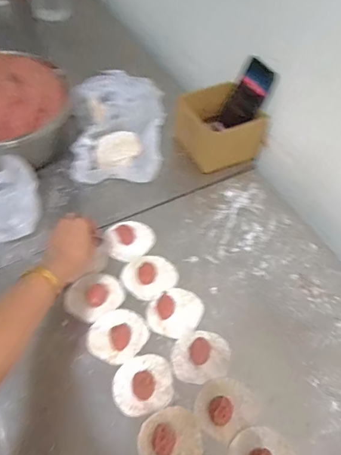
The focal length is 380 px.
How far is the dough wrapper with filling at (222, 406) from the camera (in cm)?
52.5
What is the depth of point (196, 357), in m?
0.561
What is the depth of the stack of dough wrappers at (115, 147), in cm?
74.5
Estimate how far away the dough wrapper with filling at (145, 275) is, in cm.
63.5
